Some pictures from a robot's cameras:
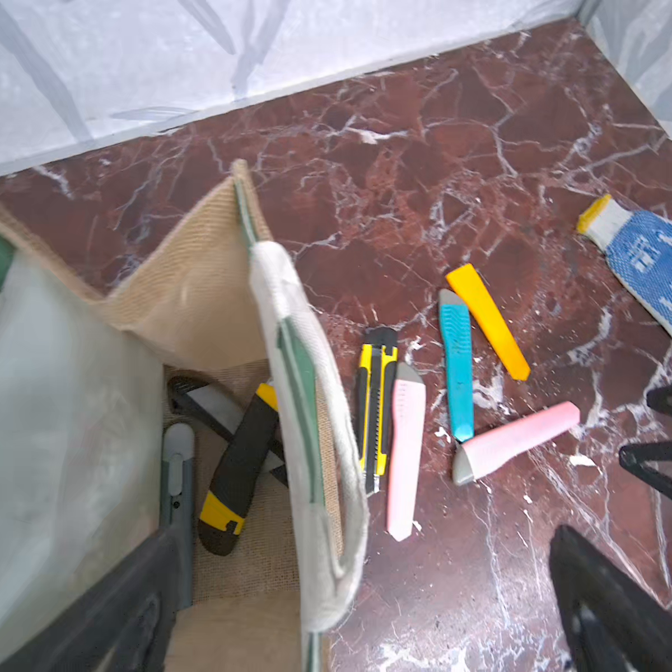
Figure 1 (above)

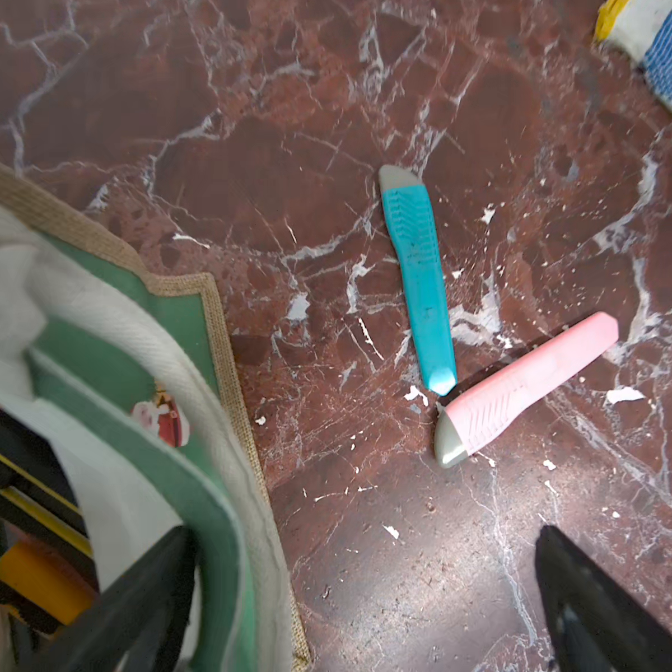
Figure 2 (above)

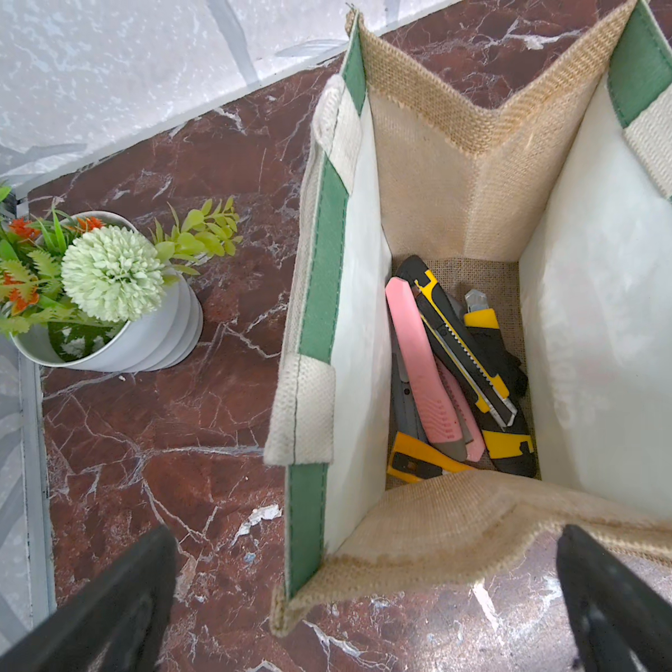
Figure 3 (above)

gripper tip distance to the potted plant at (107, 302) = 253 mm
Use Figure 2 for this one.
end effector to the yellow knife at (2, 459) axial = 91 mm
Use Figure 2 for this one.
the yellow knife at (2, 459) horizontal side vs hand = Left
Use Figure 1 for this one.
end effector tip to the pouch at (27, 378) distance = 214 mm
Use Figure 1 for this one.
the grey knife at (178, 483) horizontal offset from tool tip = Left: 172 mm
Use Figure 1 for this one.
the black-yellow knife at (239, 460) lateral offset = Left: 115 mm
